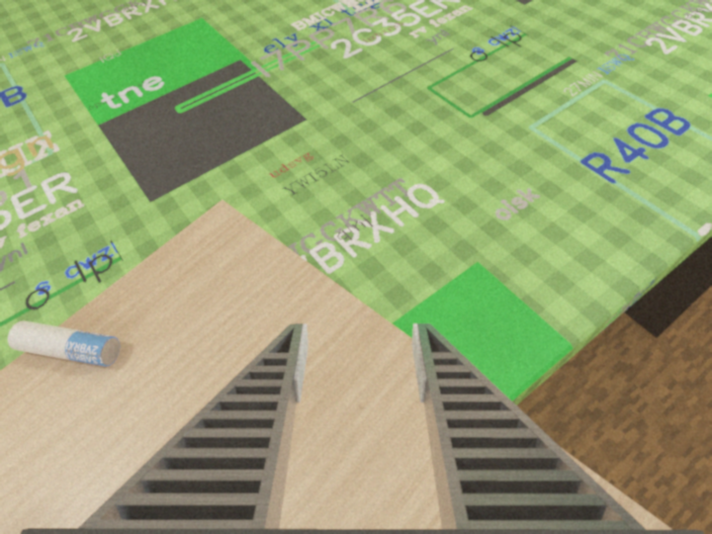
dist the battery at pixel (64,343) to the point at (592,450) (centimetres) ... 114.0
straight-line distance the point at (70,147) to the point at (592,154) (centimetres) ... 34.0
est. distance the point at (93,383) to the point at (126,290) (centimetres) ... 5.1
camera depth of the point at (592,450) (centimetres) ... 107.2
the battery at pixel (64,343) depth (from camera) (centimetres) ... 22.5
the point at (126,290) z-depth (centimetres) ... 25.6
